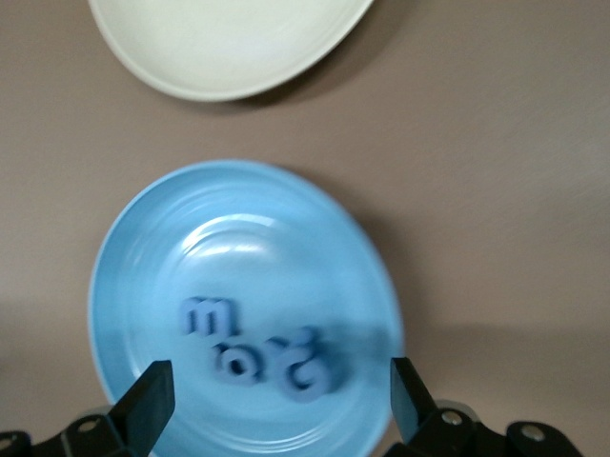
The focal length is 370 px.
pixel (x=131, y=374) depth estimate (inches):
10.0
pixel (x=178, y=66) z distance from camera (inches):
9.2
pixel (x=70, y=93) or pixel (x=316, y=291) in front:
pixel (x=316, y=291)
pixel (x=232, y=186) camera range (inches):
8.7
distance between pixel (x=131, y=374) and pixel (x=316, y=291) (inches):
5.8
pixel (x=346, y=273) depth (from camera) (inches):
8.1
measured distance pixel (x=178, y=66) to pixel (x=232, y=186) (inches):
3.5
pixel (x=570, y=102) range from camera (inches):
6.9
